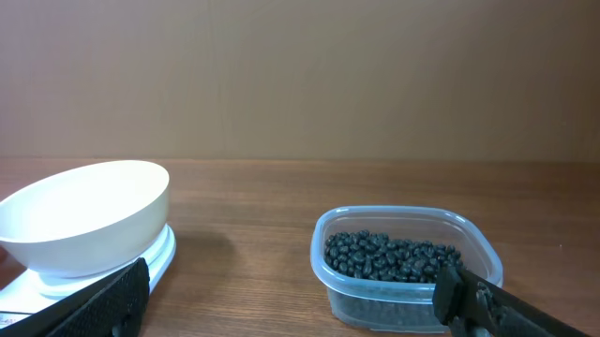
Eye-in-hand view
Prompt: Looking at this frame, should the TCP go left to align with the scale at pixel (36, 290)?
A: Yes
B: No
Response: A

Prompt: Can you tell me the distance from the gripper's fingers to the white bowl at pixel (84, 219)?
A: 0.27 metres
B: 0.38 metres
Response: B

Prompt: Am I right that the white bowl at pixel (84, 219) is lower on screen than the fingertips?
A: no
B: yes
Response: A

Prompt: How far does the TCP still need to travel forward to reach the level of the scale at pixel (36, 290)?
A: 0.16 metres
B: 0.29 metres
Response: A

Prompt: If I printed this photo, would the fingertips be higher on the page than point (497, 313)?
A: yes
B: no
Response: A

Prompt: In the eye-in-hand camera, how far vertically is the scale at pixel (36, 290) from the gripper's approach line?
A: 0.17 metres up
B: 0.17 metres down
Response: B

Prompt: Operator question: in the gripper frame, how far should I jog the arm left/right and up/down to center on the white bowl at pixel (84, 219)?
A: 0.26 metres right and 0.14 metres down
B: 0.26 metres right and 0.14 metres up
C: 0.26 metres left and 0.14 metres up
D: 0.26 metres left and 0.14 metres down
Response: D

